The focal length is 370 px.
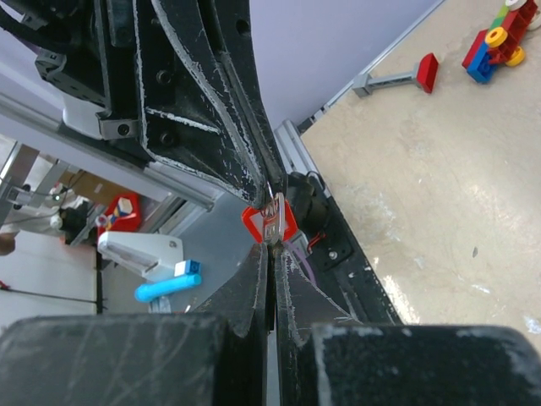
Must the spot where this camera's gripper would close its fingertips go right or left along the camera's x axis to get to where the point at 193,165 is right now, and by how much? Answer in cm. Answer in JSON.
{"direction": "left", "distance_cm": 3.6}

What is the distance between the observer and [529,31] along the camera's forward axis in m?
0.57

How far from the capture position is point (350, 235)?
0.65 m

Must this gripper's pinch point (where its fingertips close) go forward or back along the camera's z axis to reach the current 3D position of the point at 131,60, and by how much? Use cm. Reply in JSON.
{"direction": "forward", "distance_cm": 3.4}

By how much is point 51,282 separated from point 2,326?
1.428 ft

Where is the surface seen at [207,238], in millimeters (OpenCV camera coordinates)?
(-157, 88, 921)

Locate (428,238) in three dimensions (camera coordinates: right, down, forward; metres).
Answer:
(0.241, 0.055, 0.555)

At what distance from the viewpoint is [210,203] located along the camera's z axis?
952 millimetres

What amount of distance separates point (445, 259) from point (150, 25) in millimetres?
504

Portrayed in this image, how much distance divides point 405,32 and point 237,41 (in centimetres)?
73.5

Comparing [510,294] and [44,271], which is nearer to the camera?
[510,294]

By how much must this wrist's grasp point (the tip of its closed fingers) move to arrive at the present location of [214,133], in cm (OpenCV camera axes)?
(-2.5, -5.9, 1.5)

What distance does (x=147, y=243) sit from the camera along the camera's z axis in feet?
2.94

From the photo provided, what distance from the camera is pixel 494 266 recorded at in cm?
48.1

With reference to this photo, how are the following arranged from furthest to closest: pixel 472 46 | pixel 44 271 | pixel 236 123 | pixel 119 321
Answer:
pixel 44 271 → pixel 472 46 → pixel 236 123 → pixel 119 321

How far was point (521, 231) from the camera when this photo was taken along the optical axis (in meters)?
0.47

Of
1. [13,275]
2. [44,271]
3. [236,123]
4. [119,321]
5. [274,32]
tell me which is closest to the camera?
[119,321]

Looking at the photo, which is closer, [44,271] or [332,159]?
[332,159]

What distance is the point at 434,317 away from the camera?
50.9 cm

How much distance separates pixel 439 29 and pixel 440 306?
512 mm

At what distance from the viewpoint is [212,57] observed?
15.4 cm

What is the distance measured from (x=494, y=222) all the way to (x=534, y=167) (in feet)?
0.30

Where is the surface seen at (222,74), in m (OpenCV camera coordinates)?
(-0.020, -0.053, 0.154)

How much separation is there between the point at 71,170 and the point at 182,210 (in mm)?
384

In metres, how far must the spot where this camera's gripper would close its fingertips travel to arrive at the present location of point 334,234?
0.53

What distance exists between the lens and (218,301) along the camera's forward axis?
0.09 metres
